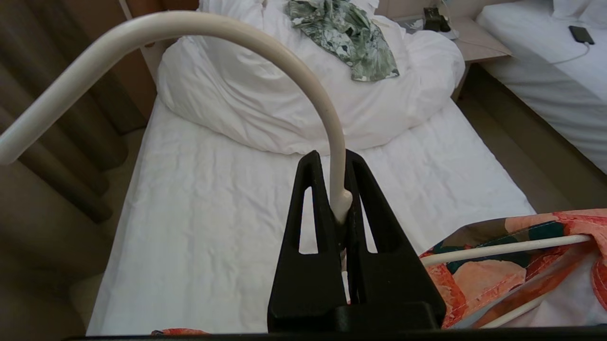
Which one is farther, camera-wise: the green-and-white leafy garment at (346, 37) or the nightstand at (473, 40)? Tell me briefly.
the nightstand
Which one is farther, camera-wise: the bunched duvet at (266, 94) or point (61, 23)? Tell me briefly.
point (61, 23)
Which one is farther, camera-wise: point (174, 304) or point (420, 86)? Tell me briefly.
point (420, 86)
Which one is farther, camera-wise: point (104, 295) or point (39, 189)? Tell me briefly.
point (39, 189)
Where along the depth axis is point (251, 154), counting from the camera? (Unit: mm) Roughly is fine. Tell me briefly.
Looks like 1056 mm.
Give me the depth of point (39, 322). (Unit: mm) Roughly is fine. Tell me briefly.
1022 mm from the camera.
